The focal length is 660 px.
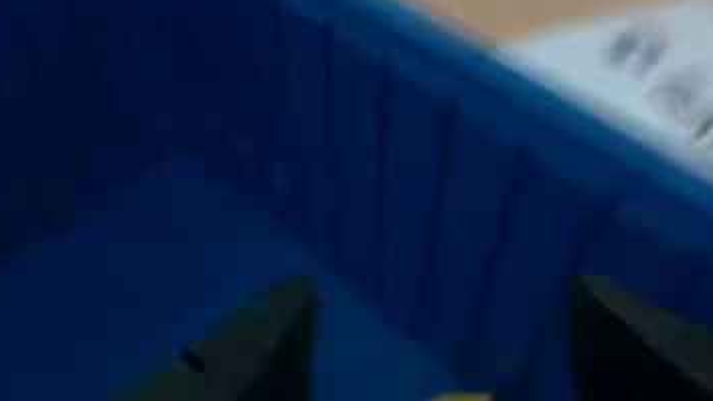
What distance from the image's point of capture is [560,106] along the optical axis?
218mm

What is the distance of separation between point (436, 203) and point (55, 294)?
251 millimetres

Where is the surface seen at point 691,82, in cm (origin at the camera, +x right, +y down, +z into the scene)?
(26.1, -9.2, 50.5)

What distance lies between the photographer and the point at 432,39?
241 millimetres

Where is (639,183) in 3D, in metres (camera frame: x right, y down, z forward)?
(0.088, -0.005, 0.204)

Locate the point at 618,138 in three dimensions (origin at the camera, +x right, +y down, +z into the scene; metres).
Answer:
(0.084, -0.020, 0.208)

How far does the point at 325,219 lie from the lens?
14.81 inches

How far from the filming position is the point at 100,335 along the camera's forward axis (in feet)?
1.26

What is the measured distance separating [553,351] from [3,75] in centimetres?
31.1

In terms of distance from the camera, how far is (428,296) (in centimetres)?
33.9

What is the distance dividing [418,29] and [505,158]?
0.06 metres

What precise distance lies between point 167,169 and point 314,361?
178 millimetres

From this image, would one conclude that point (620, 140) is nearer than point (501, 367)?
Yes

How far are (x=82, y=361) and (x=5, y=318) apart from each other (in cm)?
5.8

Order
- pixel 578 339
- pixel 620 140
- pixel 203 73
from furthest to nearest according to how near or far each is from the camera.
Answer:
pixel 203 73
pixel 620 140
pixel 578 339

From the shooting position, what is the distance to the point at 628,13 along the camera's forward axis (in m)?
0.55

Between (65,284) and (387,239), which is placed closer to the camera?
(387,239)

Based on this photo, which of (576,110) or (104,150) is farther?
(104,150)

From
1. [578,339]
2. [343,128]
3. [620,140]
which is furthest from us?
[343,128]

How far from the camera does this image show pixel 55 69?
0.37 m

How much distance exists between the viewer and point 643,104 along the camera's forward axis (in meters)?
0.49

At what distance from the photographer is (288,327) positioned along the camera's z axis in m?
0.08

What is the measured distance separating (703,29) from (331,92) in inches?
15.82
